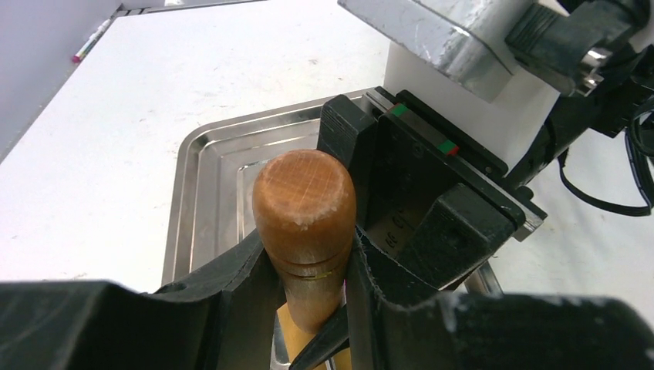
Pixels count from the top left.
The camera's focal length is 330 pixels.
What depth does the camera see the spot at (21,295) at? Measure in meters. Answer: 0.03 meters
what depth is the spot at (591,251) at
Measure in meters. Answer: 0.25 meters
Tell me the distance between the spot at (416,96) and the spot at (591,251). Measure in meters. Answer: 0.23 meters
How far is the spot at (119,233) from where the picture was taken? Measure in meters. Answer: 0.33 meters
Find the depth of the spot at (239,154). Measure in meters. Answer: 0.36 meters
